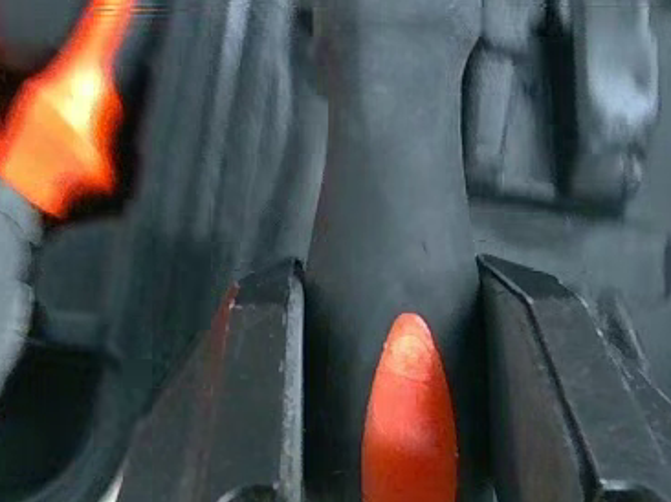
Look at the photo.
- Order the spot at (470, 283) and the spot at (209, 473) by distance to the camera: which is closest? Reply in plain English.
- The nearer one is the spot at (209, 473).
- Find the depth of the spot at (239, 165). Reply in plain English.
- I'd estimate 13.7 centimeters.
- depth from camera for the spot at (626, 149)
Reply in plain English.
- 15.8 centimeters or so.
